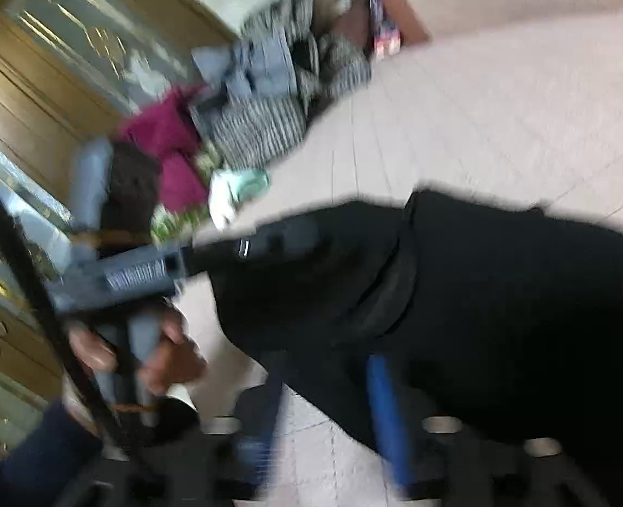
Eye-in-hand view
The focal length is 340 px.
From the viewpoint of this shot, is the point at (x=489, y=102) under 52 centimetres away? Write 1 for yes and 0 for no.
1
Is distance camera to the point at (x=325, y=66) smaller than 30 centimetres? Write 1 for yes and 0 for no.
0
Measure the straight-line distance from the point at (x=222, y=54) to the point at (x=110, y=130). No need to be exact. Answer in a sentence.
They're about 71 centimetres apart.
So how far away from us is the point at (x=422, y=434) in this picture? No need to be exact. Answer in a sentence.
It's 7 centimetres away.
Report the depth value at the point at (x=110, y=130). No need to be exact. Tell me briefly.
105 centimetres.
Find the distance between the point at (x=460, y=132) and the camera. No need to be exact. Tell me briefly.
25 centimetres.
